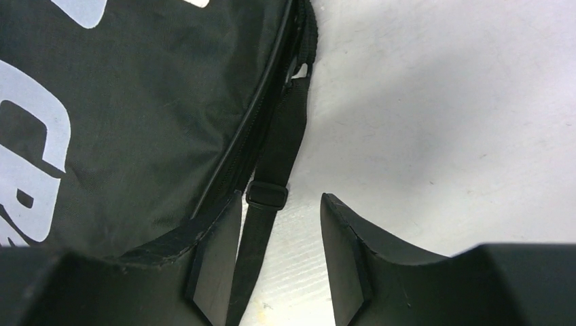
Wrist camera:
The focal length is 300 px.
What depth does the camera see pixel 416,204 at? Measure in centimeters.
16.7 centimeters.

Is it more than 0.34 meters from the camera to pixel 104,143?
No.

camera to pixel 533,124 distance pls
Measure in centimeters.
14.7 centimeters.

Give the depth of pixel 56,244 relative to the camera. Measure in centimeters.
15.9 centimeters.

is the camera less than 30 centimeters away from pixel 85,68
Yes.

